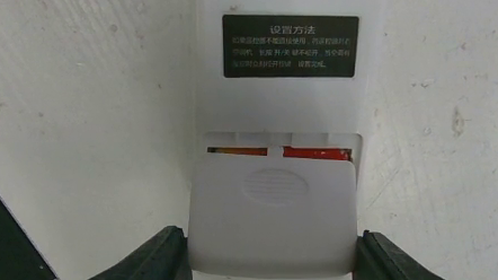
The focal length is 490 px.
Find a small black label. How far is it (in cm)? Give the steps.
Location: (276, 45)
Edges: (223, 46), (356, 46)
Size in pixels = 356 - 223 = 133 px
True size ~ 3.7 cm
Depth = focal length * true size / size in pixels = 490 * 3.7 / 133 = 13.6 cm
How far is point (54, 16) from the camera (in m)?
0.14
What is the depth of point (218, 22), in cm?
13.0
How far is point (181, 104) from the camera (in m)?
0.16
